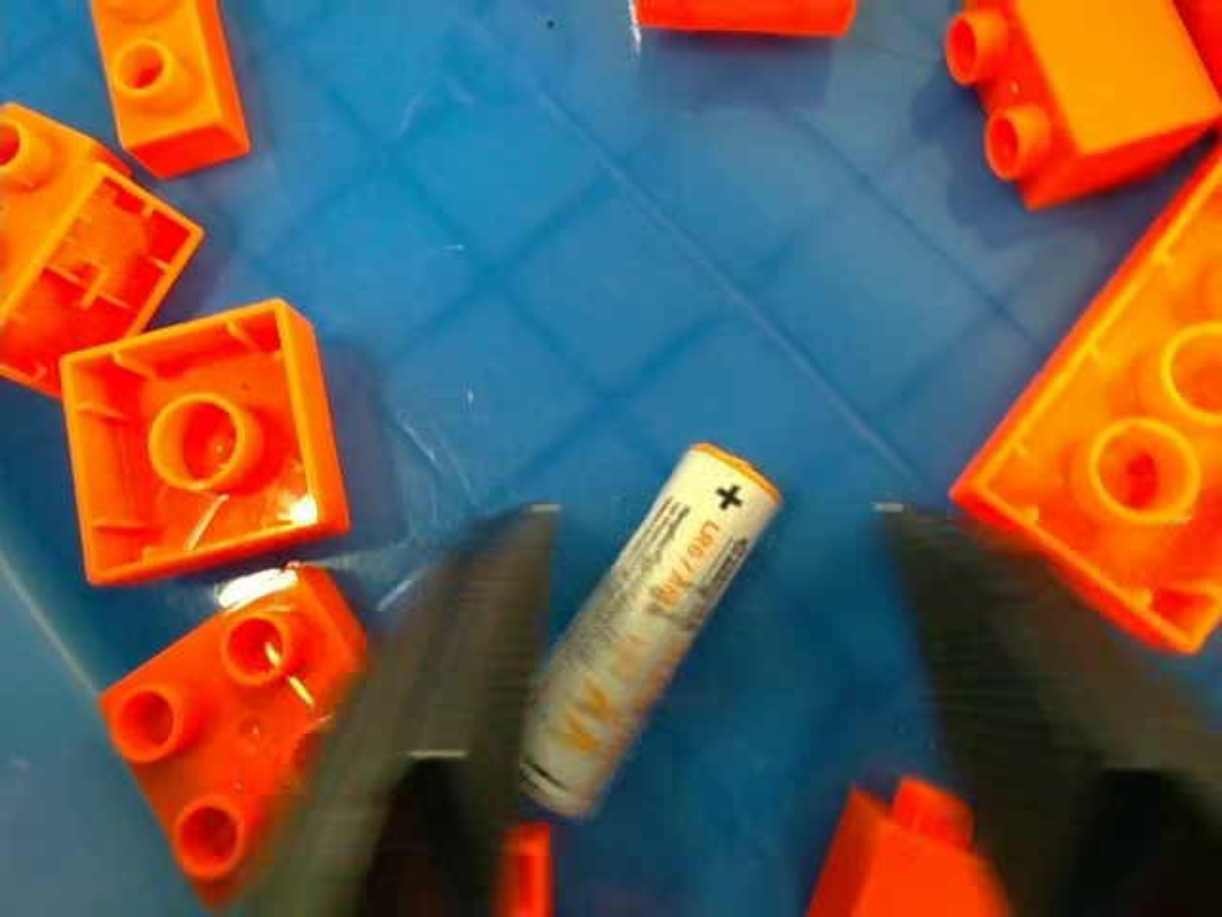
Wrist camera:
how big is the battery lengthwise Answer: 5 centimetres.
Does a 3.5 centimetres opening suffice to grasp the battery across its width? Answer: Yes.
